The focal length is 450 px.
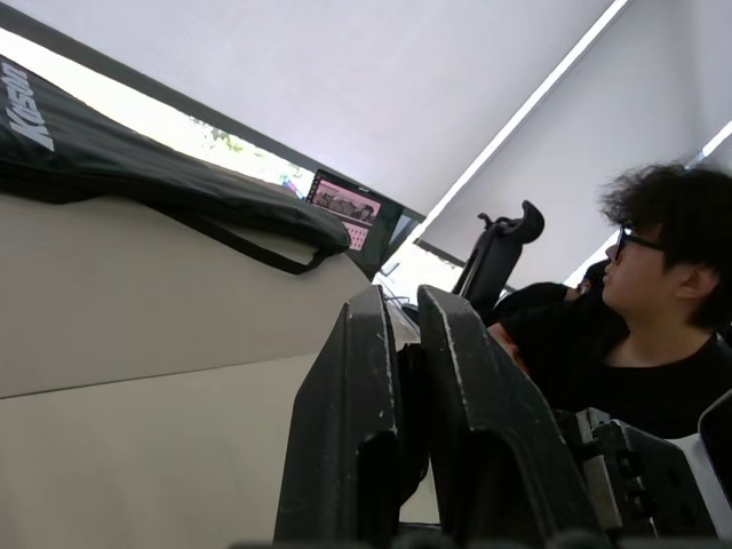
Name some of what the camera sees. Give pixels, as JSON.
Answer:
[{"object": "person", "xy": [639, 310]}]

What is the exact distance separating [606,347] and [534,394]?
91.7 centimetres

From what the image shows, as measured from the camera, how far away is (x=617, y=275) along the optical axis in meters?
0.832

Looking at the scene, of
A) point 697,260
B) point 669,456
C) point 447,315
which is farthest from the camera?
point 697,260

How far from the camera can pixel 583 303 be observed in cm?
89.9

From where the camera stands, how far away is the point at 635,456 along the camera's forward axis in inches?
6.07

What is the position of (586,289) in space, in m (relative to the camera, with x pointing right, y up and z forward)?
(0.449, -0.032, 0.914)

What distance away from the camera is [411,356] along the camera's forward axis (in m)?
0.081

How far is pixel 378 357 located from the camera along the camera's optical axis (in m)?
0.067

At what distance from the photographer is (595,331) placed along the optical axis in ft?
2.886

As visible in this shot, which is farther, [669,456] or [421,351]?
[669,456]

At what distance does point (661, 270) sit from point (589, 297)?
0.525ft

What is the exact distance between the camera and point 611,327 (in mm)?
863

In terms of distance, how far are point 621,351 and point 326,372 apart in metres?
0.929

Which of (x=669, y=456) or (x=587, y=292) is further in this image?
(x=587, y=292)

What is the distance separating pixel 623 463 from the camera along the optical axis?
0.154 m

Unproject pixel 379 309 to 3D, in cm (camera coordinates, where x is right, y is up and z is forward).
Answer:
(0.2, -0.6, 8.1)

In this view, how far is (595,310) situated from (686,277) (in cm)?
18.1
